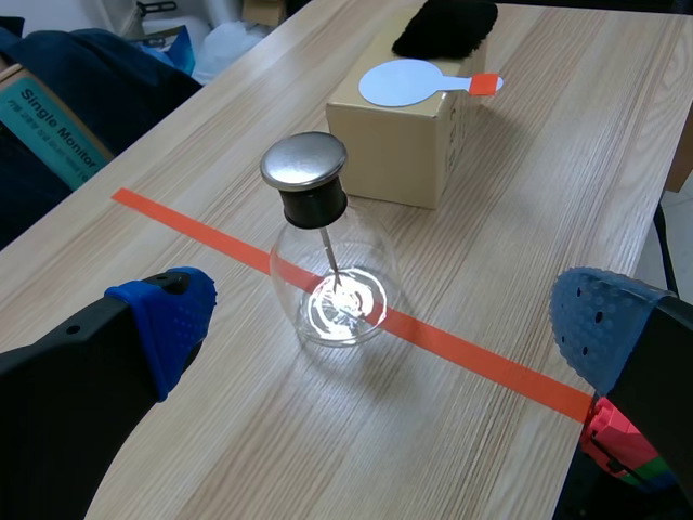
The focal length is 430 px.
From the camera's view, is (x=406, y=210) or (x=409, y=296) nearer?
(x=409, y=296)

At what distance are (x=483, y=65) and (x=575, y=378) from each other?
1.051 feet

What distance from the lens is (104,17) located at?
1.833 metres

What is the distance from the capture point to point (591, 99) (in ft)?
1.488

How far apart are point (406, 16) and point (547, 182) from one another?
213mm

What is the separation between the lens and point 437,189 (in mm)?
388

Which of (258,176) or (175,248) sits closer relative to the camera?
(175,248)

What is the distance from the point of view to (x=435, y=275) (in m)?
0.358

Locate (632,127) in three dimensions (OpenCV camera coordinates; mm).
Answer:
(280, -141, 417)

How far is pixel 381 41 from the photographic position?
1.302ft

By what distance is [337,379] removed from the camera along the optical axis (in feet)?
1.049

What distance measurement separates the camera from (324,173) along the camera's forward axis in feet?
0.740

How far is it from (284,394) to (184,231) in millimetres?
223

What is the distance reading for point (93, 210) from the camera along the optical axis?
49.8 centimetres

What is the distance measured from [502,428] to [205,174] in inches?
16.12

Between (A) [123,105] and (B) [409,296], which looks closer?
(B) [409,296]

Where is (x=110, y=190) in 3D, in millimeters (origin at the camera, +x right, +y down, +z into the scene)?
(-293, -97, 517)

